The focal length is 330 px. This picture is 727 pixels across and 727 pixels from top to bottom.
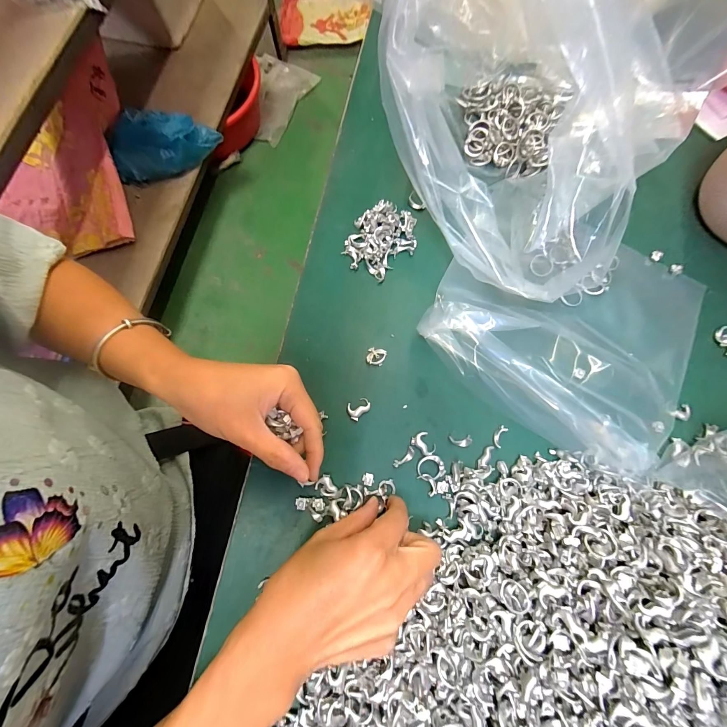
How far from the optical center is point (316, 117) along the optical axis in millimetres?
1242

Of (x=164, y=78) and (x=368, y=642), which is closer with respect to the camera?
(x=368, y=642)

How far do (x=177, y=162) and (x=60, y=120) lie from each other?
289 millimetres

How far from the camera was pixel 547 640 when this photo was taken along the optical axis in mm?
206

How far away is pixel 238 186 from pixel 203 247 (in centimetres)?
24.5

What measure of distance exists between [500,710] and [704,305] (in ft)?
1.23

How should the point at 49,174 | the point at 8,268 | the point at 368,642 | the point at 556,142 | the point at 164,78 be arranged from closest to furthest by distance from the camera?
the point at 368,642 → the point at 556,142 → the point at 8,268 → the point at 49,174 → the point at 164,78

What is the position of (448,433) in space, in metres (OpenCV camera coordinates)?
(0.073, 0.060, 0.282)

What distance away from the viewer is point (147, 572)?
255 mm

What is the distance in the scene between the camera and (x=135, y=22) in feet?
3.27

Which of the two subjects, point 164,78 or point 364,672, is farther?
point 164,78

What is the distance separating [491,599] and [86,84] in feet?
4.85

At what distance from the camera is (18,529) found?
15.2 cm

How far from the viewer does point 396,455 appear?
10.87 inches

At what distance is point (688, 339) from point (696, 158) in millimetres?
198

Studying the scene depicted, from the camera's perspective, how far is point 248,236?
109.6cm

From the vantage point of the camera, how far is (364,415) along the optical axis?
0.935 feet

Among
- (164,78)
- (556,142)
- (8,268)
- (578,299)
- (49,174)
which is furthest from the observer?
(164,78)

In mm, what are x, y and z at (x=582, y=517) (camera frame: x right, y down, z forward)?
(160, 112, 242)

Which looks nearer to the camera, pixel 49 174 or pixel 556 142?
pixel 556 142

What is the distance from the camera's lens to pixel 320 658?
0.18 meters

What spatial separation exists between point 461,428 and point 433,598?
12.9cm

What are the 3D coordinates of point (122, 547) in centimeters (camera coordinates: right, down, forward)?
(-16.5, 12.6, 22.6)
